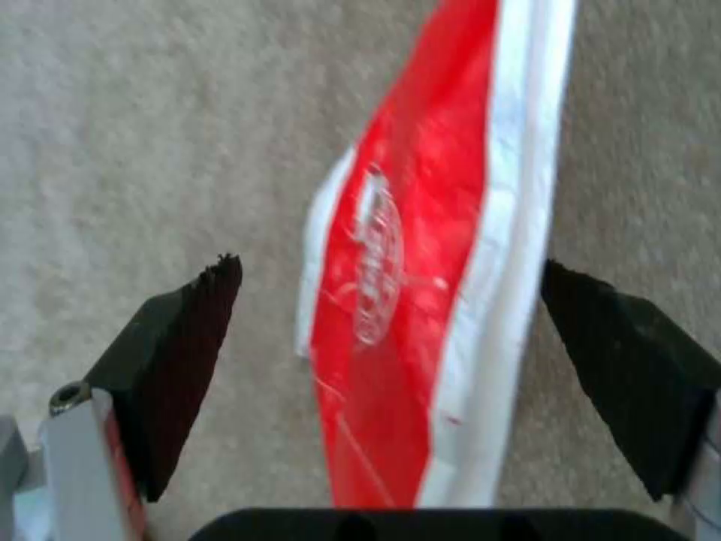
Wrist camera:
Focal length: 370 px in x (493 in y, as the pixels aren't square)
How far away from the viewer does the wrapper at (421,300) sit, in cm? A rough figure will do. Number only.
11
If I'm looking through this camera, how far away is the point at (46,122), in cm? A rough figure will do. Number only.
21
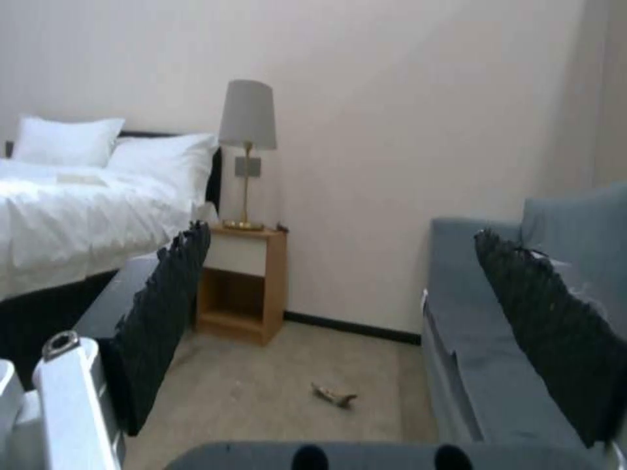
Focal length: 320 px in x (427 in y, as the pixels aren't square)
How far away from the viewer does the dark wrapper at (333,394) sit, in cm? A rough figure will do. Number only.
125
If I'm looking through this camera, how far away is the point at (163,156), in cm? A rough figure will do. Number only.
186
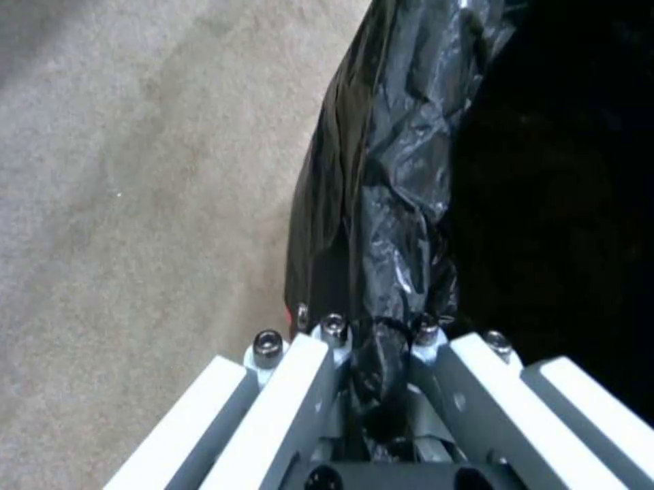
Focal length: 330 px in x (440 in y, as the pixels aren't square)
How far away from the viewer does the point at (216,76) sit, in cm? A rough figure will do. Number only.
50
If I'm looking through this camera, how far away is the crinkled black bag at (382,225), in cm? A rough figure will do. Number only.
10
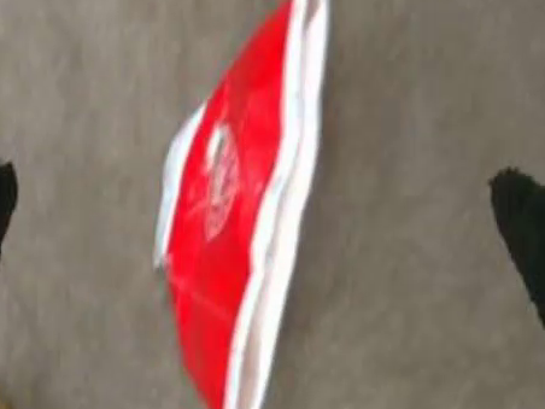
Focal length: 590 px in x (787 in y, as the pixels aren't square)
How far away from the viewer does the wrapper at (238,198) sit, in cm? A rough figure will do. Number only.
29
If I'm looking through this camera, how far away is the point at (204,343), in cm? A rough figure will do. Number only.
29
